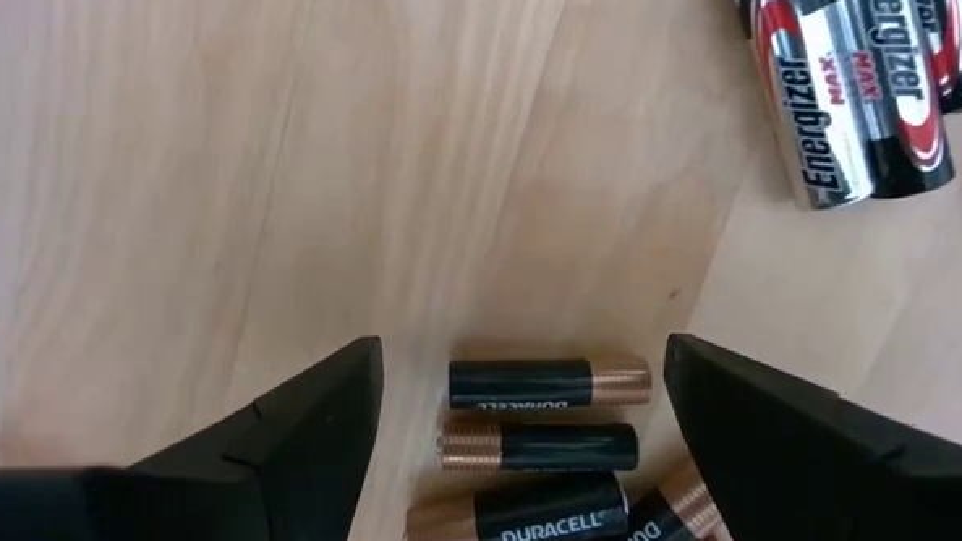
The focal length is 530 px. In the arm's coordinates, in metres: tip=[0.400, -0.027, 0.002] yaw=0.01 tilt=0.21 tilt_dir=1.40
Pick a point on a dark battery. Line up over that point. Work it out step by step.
Dark battery: pixel (480, 444)
Where the gripper would land: (523, 356)
Offset right in the picture ≈ -0.008 m
Offset up in the picture ≈ -0.018 m
Picture right, in the arm's axes = (cos(yaw), sin(yaw)) = (cos(0.01), sin(0.01)) = (1.000, 0.010)
Picture up, in the arm's axes = (-sin(yaw), cos(yaw)) = (-0.010, 1.000)
Move = offset right × picture right + offset up × picture up = -0.008 × (1.000, 0.010) + (-0.018) × (-0.010, 1.000) = (-0.008, -0.018) m
Target = tip + move = (0.400, -0.027) + (-0.008, -0.018) = (0.392, -0.045) m
Length of the move = √((-0.008)² + (-0.018)²) = 0.01970 m
Already lined up (within 0.02 m)? 0.01970 < 0.02, so yes
